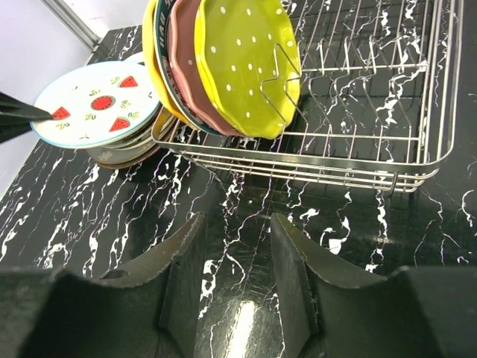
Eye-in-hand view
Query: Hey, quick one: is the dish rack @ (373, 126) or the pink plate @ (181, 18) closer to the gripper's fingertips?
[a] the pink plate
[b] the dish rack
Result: [a] the pink plate
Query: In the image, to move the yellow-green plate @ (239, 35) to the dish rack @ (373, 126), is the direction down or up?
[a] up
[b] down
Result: [b] down
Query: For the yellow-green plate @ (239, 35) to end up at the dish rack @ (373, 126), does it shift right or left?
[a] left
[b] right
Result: [b] right
